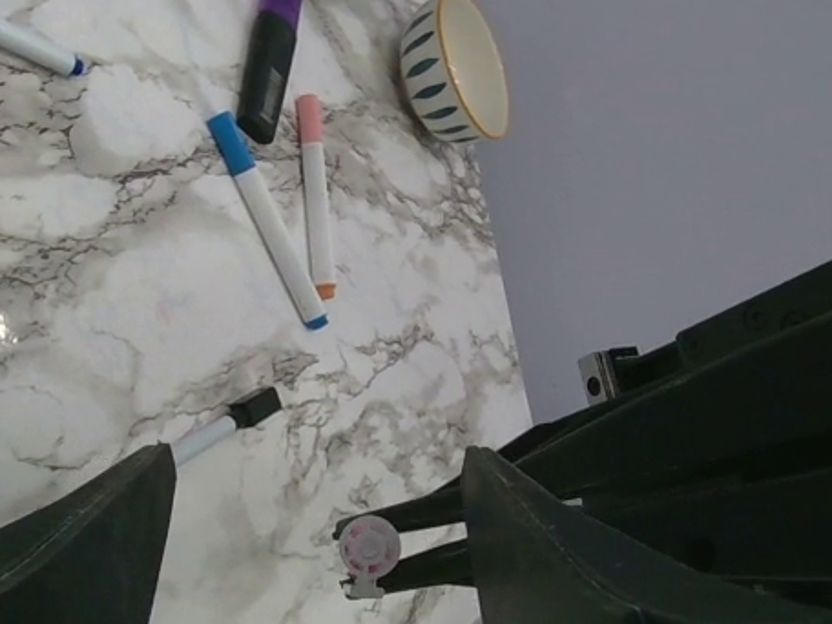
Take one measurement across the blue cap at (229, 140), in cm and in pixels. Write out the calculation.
Real span ≈ 3.0 cm
Endpoints: (217, 115), (245, 170)
Span in pixels = √((245 − 217)² + (170 − 115)²) = 62 px
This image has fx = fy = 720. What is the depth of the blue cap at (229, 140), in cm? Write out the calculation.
Depth = focal length × real span ÷ span in pixels = 720 × 3.0 ÷ 62 = 34.8 cm
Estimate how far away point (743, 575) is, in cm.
14.1
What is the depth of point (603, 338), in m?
0.650
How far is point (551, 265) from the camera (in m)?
0.665
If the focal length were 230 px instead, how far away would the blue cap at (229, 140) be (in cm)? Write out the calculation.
Depth = focal length × real span ÷ span in pixels = 230 × 3.0 ÷ 62 = 11.1 cm
